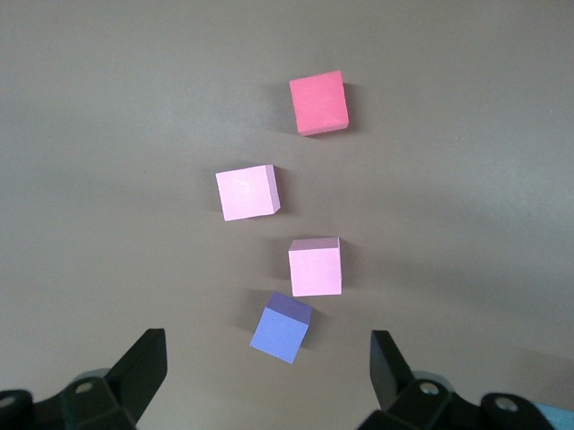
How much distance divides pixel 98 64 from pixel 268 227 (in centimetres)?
32.9

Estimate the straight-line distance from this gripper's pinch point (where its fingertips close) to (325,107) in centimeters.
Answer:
30.4

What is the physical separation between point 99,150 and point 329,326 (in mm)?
421

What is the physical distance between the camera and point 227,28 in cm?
45.2

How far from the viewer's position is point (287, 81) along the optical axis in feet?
1.490

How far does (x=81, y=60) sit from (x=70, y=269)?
310mm

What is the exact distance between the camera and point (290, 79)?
45.3 centimetres

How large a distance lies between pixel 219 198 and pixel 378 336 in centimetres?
38.2

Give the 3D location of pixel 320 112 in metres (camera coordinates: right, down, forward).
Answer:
(0.035, -0.122, 0.398)

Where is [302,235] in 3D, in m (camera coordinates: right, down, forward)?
(0.018, 0.023, 0.486)

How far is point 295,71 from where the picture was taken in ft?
1.478

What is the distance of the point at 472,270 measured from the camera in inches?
18.33

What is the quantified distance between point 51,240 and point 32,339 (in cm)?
18.0

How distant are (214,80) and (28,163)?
0.314 m

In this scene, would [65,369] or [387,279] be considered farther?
[65,369]

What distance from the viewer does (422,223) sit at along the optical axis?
0.463m

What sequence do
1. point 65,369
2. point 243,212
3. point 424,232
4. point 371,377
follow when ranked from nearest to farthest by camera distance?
point 371,377, point 243,212, point 424,232, point 65,369

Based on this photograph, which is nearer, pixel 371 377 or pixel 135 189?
pixel 371 377

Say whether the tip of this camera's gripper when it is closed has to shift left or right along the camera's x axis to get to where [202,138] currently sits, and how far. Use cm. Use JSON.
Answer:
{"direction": "left", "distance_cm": 11.1}

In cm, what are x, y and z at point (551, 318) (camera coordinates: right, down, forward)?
(35.2, 13.4, 46.4)

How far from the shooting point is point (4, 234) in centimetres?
54.1

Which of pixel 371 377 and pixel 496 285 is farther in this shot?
pixel 496 285

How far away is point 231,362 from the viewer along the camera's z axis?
0.534m

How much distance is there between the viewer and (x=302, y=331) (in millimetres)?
445

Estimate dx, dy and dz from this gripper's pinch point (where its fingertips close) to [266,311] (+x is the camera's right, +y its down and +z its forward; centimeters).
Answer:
(-1.9, 5.7, 28.4)

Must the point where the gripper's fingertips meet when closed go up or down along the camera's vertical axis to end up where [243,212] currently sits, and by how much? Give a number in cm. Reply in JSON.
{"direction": "up", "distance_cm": 7.0}

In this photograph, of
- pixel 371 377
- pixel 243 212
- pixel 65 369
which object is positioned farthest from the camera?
pixel 65 369
